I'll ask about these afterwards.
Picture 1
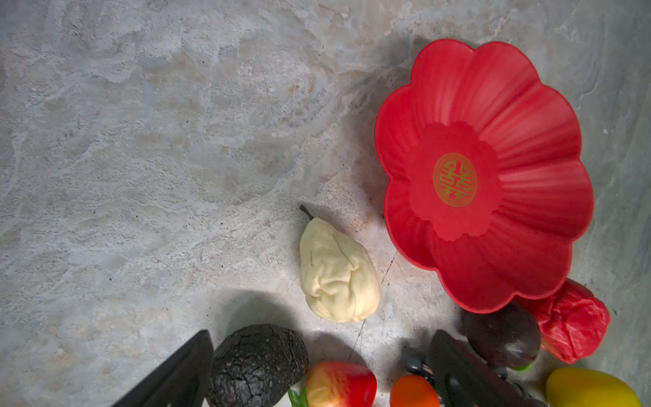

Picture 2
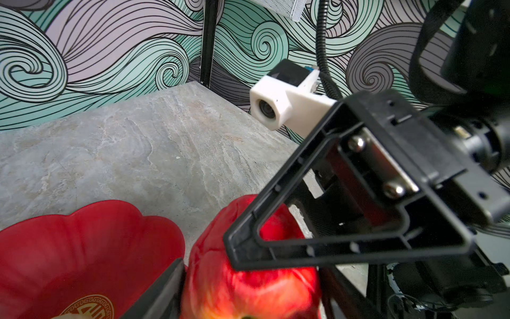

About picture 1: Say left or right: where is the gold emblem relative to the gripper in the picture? right
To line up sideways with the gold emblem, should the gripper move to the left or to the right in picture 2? left
